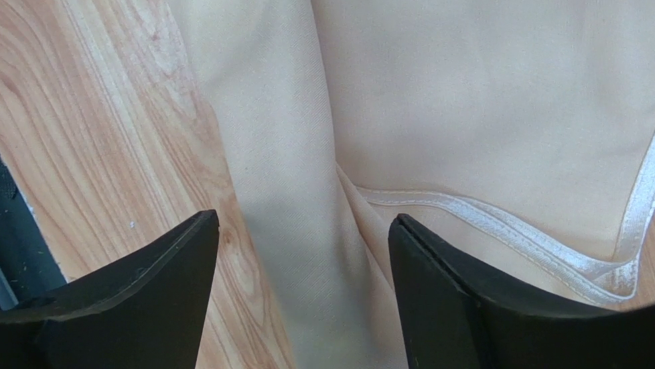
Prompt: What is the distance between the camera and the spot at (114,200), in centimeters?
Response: The camera is 17.9 cm from the spot at (114,200).

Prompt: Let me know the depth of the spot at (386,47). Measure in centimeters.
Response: About 17.6 cm.

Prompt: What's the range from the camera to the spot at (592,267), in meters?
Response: Roughly 0.199 m.

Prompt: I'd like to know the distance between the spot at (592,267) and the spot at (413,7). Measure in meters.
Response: roughly 0.139 m

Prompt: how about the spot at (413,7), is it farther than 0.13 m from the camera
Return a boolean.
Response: True

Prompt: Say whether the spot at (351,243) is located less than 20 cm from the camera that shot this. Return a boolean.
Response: True

